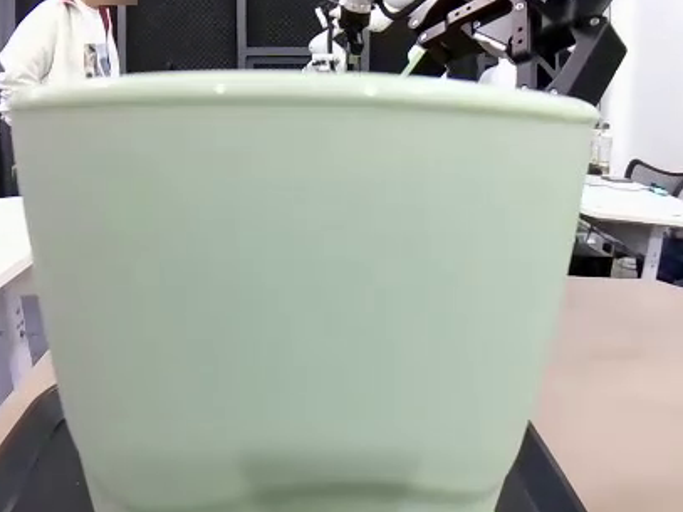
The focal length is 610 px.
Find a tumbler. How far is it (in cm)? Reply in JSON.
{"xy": [294, 329], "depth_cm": 6.7}
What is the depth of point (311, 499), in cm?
7.7
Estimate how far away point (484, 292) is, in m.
0.07
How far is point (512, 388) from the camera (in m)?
0.08
